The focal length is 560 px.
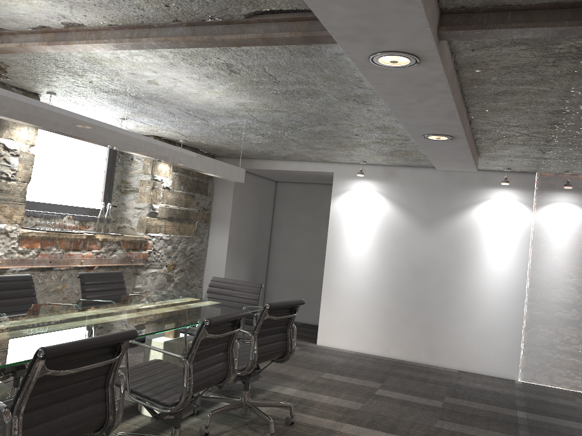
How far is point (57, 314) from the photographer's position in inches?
117

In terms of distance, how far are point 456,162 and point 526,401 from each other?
6.45 feet

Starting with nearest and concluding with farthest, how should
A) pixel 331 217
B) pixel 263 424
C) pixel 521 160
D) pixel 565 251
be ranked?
pixel 565 251 < pixel 263 424 < pixel 521 160 < pixel 331 217

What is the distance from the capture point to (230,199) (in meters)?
7.12

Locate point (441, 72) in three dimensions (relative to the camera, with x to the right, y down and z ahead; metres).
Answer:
(0.64, -0.62, 2.41)

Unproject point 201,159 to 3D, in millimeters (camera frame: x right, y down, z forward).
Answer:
(-616, -407, 3885)

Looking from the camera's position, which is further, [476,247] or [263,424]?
[476,247]

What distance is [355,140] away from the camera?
5.02 m

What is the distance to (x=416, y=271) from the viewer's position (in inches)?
246

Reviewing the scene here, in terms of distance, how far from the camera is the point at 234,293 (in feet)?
15.1

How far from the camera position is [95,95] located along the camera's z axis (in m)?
4.23

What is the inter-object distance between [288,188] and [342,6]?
21.3 ft

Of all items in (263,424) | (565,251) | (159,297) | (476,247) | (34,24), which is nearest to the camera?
(565,251)

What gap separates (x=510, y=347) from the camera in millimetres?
5877

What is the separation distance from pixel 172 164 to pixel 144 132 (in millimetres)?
2403

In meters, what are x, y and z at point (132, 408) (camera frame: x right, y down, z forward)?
(-1.05, 1.26, 3.72)

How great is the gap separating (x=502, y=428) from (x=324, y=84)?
283 cm

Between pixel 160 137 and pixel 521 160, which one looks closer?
pixel 521 160

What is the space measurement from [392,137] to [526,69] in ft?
6.78

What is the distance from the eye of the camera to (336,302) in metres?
6.55

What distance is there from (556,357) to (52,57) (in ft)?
10.1

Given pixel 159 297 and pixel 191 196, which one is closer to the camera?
pixel 159 297

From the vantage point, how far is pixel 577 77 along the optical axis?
248 centimetres
